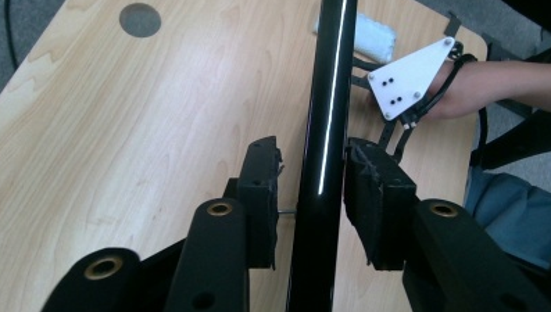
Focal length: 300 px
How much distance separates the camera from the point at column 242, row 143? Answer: Looks like 0.382 m.
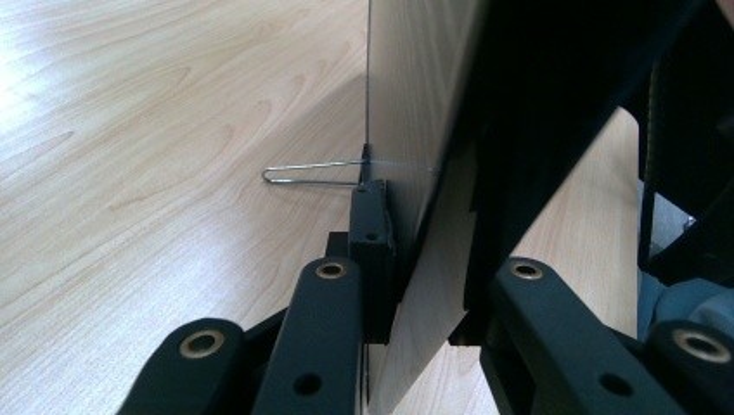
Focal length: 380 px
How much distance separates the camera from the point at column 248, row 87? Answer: Looks like 0.303 m.
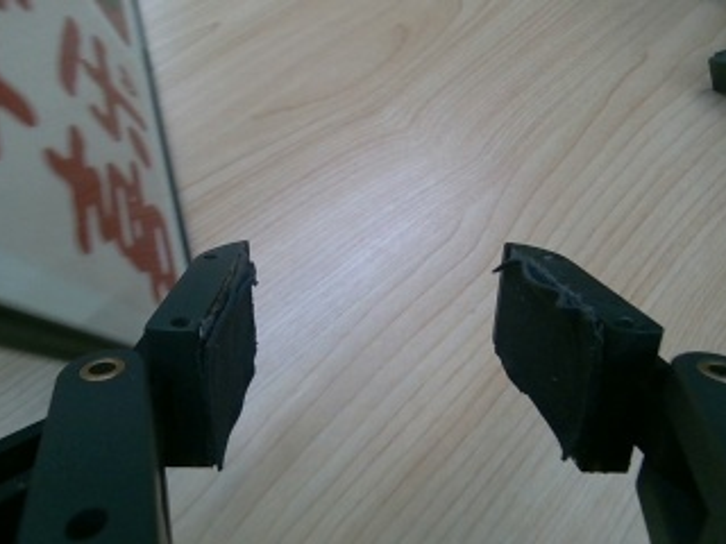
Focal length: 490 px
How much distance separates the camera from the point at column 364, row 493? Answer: Looks like 0.161 m.
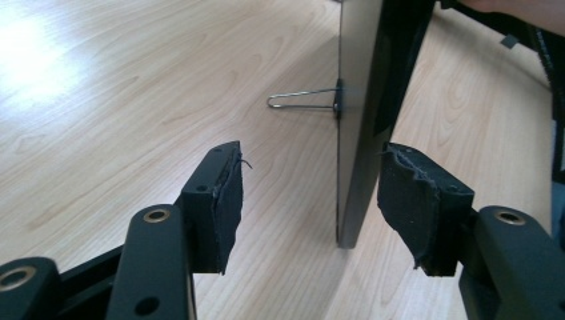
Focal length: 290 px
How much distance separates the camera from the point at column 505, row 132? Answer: Looks like 0.352 m.
